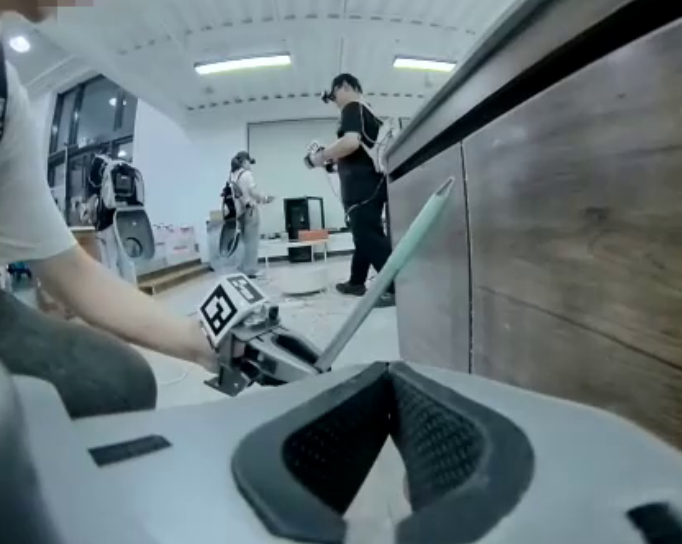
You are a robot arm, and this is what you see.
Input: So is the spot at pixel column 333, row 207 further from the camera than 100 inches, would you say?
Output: yes
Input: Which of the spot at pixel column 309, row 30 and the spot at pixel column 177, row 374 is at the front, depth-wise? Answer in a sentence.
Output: The spot at pixel column 177, row 374 is nearer.
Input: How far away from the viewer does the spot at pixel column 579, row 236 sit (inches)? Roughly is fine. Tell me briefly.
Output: Roughly 5 inches from the viewpoint.
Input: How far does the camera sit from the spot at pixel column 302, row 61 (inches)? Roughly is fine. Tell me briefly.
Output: About 111 inches from the camera.
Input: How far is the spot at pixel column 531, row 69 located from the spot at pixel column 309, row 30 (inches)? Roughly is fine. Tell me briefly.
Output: Somewhere around 126 inches.
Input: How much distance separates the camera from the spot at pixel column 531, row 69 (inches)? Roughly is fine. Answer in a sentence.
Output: I'd say 5 inches.
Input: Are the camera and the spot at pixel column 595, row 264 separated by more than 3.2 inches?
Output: yes
